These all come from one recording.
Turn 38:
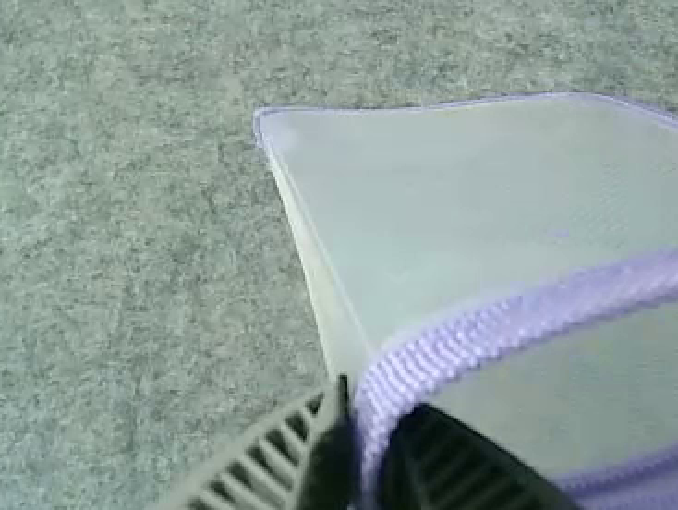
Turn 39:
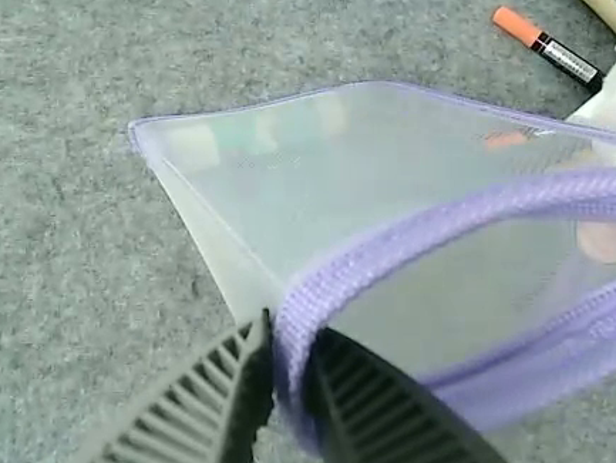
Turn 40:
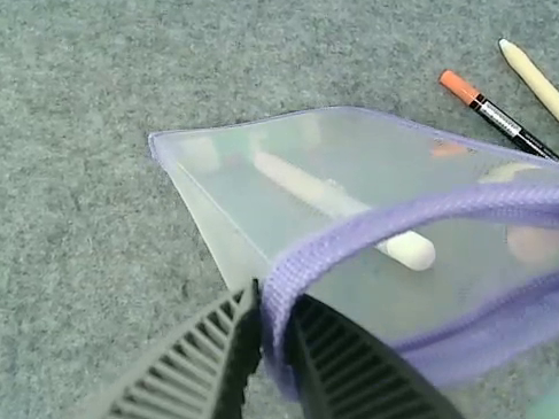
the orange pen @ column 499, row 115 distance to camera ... 32.6 cm
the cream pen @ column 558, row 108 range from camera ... 33.0 cm
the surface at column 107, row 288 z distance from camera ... 28.4 cm
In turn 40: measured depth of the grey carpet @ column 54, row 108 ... 31.0 cm
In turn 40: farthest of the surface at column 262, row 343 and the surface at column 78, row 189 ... the surface at column 78, row 189
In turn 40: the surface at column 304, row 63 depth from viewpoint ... 33.2 cm
